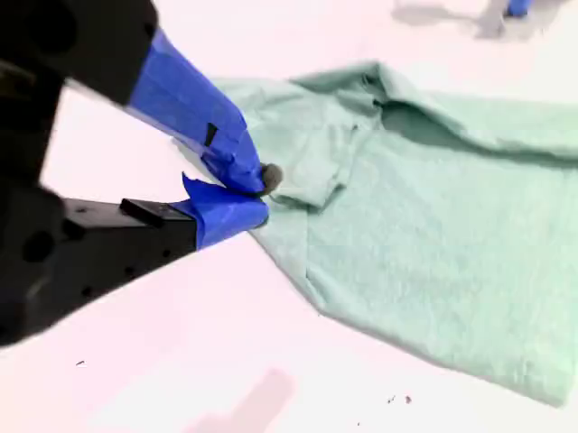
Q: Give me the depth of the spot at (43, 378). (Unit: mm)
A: About 212 millimeters.
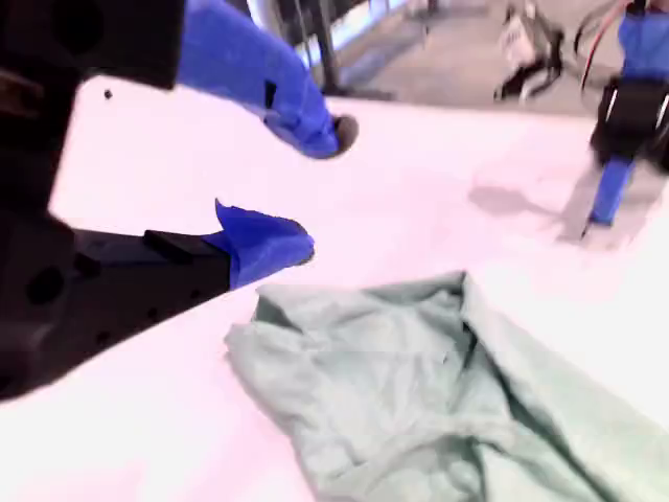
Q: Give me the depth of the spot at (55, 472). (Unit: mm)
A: About 270 millimeters.
